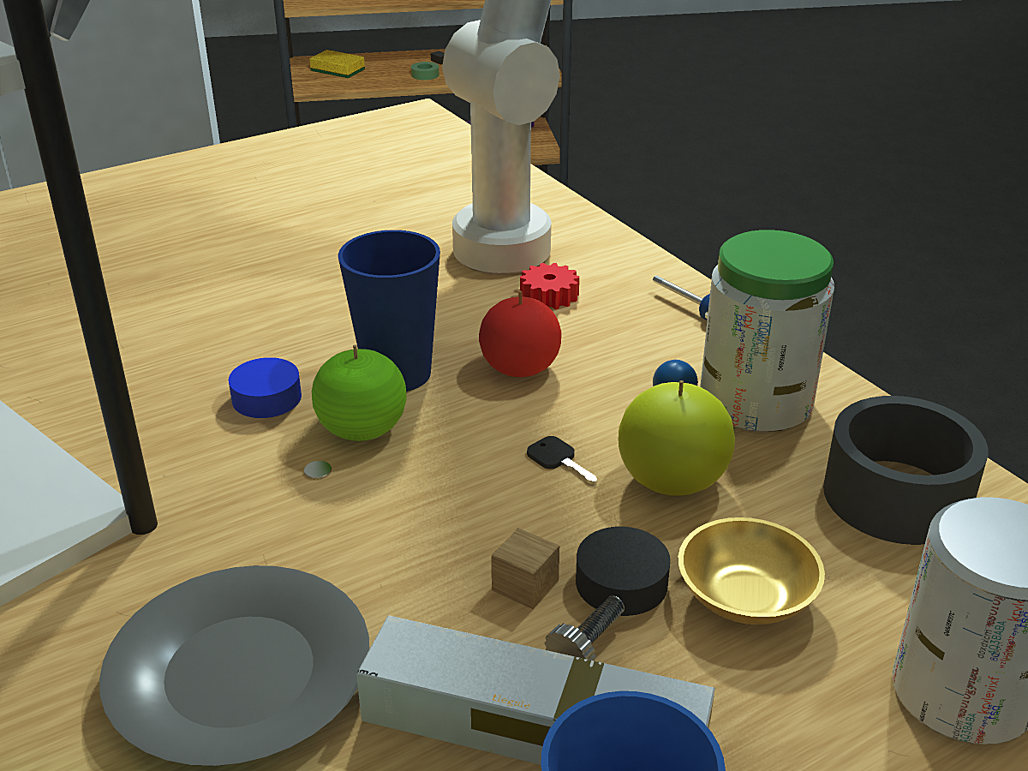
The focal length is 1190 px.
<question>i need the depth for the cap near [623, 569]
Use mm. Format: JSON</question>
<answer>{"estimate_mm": 691}</answer>
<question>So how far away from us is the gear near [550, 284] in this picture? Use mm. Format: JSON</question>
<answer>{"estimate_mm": 977}</answer>
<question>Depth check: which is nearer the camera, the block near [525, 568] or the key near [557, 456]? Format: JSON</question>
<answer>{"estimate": "block"}</answer>
